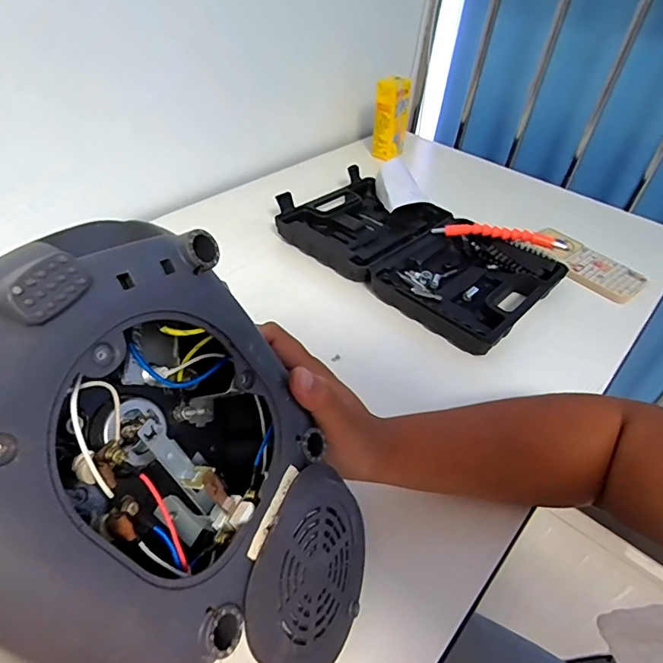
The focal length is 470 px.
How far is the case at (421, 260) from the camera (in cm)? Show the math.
Edges: (284, 193), (525, 314)
Physical span ~ 36.1 cm
Apparent span = sqrt((525 - 284)**2 + (314 - 193)**2) = 270 px
Distance from the camera = focal length * physical span / apparent span = 470 * 36.1 / 270 = 62.8 cm
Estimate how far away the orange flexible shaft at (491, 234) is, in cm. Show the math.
Edges: (431, 229), (569, 246)
Physical span ~ 18.3 cm
Apparent span = sqrt((569 - 431)**2 + (246 - 229)**2) = 139 px
Distance from the camera = focal length * physical span / apparent span = 470 * 18.3 / 139 = 61.9 cm
